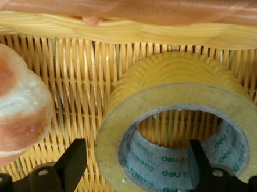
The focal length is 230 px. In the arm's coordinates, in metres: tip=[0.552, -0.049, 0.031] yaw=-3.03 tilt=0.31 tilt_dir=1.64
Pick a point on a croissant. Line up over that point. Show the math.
Croissant: pixel (0, 103)
Where the gripper would land: (136, 156)
Offset right in the image ≈ -0.076 m
Offset up in the image ≈ 0.054 m
Image right, in the arm's axes = (cos(yaw), sin(yaw)) = (cos(-3.03), sin(-3.03)) = (-0.994, -0.111)
Image up, in the arm's axes = (-sin(yaw), cos(yaw)) = (0.111, -0.994)
Move = offset right × image right + offset up × image up = -0.076 × (-0.994, -0.111) + 0.054 × (0.111, -0.994) = (0.082, -0.045) m
Goal = tip + move = (0.552, -0.049) + (0.082, -0.045) = (0.634, -0.094) m
Length of the move = √(0.082² + (-0.045)²) = 0.094 m
Already lined up (within 0.02 m)? 0.094 ≥ 0.02, so no
